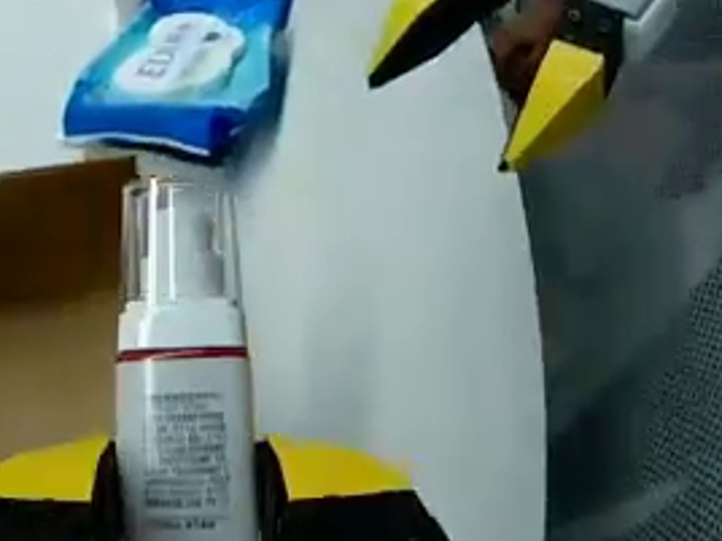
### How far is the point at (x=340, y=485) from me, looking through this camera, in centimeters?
roughly 9.4 centimeters

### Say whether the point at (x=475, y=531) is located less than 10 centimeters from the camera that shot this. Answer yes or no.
no

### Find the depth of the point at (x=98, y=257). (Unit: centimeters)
roughly 23.8 centimeters

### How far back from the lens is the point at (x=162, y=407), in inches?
roughly 4.1 inches

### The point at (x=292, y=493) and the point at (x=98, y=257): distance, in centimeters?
roughly 18.7 centimeters

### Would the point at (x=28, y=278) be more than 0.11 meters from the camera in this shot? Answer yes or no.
yes

